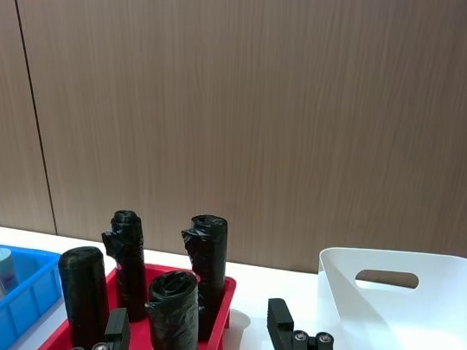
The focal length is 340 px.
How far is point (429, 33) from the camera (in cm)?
43.9
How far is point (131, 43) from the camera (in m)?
0.565
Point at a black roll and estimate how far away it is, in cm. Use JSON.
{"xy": [171, 307], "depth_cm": 28.0}
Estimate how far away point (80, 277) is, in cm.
33.7
